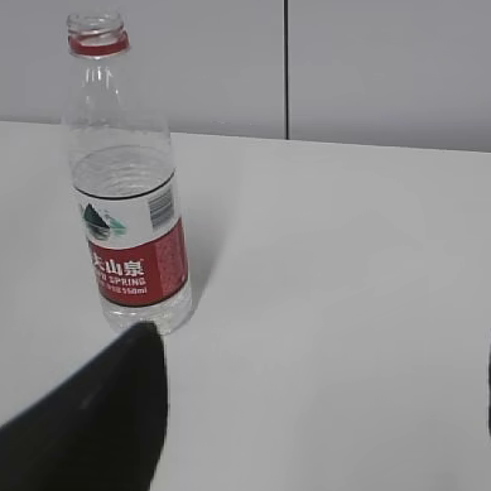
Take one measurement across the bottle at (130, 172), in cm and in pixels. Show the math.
Real size: about 6.2 cm
Opposite edges: (71, 182), (174, 166)
Apparent size = sqrt((174 - 71)^2 + (182 - 166)^2) = 104 px
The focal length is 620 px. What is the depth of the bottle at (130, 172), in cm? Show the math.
Depth = focal length * real size / apparent size = 620 * 6.2 / 104 = 37.0 cm
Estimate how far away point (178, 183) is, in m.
0.62
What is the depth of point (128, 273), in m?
0.41
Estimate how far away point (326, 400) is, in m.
0.41
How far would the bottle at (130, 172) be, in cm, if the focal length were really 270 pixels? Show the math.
Depth = focal length * real size / apparent size = 270 * 6.2 / 104 = 16.1 cm
